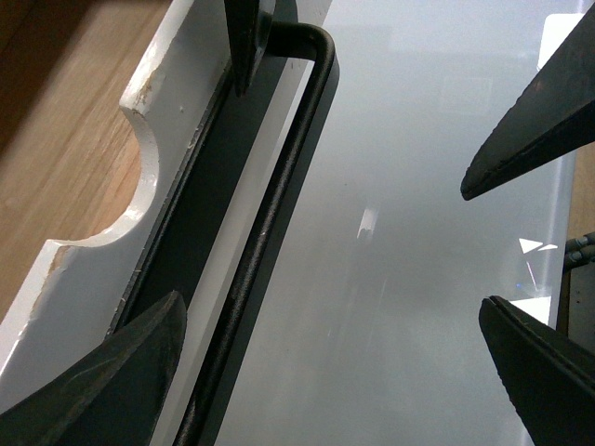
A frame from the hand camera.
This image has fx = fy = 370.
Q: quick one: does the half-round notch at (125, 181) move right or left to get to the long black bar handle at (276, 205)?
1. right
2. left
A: 1
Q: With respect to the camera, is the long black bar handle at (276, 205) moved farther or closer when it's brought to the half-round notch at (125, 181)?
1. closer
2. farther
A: 2
